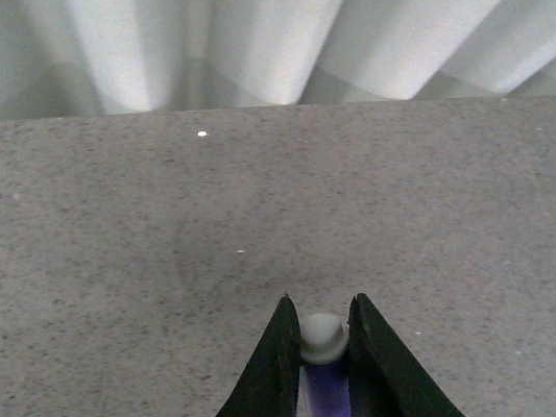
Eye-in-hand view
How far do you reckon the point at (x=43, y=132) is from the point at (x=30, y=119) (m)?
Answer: 0.015 m
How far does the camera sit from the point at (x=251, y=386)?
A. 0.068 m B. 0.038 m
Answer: A
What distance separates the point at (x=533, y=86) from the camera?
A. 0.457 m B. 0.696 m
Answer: A
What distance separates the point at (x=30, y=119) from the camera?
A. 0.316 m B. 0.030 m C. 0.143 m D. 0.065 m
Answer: A
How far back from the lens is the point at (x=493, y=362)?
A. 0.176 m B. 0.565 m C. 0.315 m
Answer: C
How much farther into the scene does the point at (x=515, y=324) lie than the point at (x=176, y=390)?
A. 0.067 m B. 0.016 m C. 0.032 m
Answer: A
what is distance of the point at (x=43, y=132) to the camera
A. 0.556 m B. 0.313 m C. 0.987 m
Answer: B
